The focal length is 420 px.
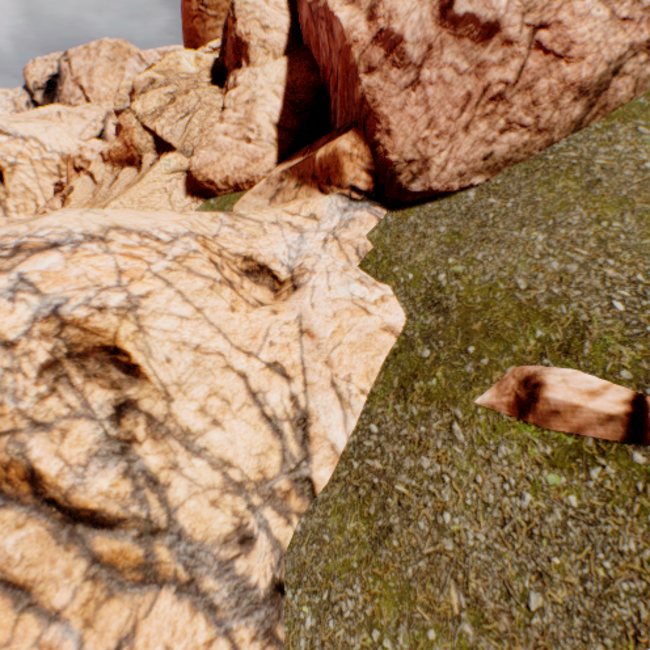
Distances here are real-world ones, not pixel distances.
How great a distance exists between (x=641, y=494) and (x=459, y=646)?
4.77 ft

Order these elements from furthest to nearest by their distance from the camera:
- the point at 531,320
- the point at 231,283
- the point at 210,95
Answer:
the point at 210,95 > the point at 231,283 > the point at 531,320

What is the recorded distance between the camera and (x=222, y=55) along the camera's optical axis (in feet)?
28.8

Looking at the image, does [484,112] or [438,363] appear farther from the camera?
[484,112]

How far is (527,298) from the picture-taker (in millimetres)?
3526

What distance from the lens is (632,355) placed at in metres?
2.92

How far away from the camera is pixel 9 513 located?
8.16ft

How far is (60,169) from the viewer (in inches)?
1546

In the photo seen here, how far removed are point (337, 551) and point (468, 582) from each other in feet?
3.11

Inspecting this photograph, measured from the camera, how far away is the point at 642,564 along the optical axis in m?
2.37

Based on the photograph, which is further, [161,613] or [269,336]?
[269,336]

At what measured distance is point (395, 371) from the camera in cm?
379

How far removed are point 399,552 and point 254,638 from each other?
1121 millimetres

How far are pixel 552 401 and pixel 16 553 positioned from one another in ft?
11.7

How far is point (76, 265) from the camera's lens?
3.26 meters

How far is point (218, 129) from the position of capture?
6775 mm

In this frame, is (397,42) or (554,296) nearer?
(554,296)

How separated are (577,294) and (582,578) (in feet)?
6.69

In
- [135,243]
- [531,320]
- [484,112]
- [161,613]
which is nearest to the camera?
[161,613]

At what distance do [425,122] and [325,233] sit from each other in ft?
5.56

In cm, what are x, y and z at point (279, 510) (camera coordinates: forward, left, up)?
(335, 36, -150)

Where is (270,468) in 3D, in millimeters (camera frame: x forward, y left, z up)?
(3406, 445, -1182)

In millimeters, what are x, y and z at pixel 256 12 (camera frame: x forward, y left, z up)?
(7558, 1206, 5480)
